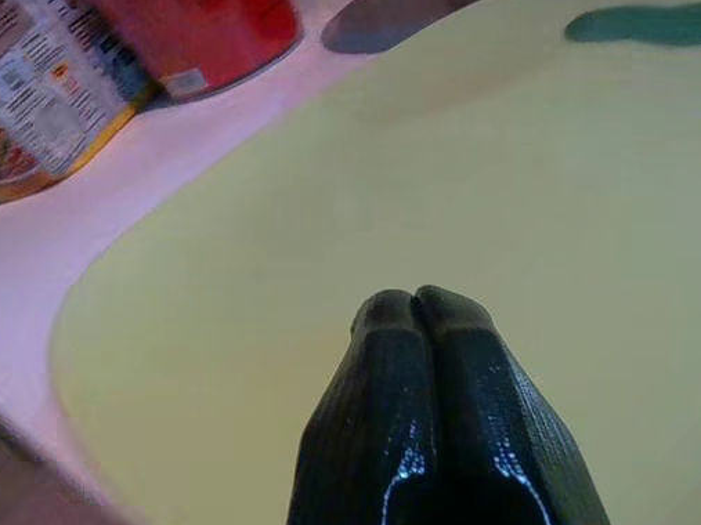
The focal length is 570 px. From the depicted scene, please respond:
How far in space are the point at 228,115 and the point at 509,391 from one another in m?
0.29

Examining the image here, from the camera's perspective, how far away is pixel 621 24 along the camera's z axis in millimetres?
209

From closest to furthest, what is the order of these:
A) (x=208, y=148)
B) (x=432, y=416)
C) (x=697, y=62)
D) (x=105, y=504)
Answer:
(x=432, y=416), (x=105, y=504), (x=697, y=62), (x=208, y=148)

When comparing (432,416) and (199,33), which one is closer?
(432,416)

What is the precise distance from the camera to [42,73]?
1.076ft

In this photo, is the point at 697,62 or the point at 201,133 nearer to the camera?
the point at 697,62

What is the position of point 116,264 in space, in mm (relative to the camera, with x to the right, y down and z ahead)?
(-93, 1, 227)

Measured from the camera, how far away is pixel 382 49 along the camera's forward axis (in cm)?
30.5

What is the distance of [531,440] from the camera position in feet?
0.20

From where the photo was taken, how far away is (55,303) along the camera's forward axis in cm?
22.8

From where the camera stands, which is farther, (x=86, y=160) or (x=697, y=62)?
(x=86, y=160)

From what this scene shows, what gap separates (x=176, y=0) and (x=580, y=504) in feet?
1.09

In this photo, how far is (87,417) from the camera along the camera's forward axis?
16.4cm

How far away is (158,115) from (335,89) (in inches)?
6.42

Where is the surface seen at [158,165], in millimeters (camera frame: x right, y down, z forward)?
(-103, -52, 305)

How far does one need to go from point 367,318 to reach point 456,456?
3.1cm

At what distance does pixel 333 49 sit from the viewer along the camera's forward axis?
33.7 centimetres

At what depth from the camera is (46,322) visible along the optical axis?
0.22 m

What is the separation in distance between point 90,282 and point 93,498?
10.8 cm

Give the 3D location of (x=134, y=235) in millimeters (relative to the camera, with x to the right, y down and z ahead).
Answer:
(-90, -11, 238)

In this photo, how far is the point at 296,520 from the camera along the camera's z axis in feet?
0.21

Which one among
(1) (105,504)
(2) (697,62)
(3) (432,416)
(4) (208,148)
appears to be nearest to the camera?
(3) (432,416)

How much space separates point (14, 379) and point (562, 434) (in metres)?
0.19
